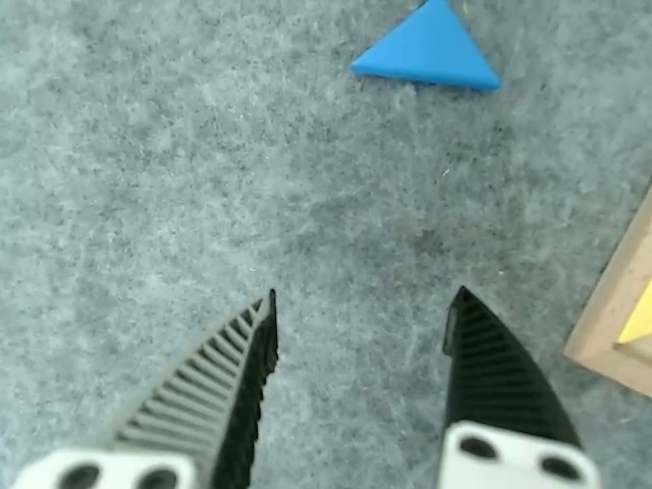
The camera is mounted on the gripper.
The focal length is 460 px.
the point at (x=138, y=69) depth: 14 centimeters
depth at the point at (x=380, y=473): 16 centimeters
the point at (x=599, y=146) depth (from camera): 15 centimeters
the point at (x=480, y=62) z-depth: 14 centimeters
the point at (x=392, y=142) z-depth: 15 centimeters
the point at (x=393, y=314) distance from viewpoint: 16 centimeters
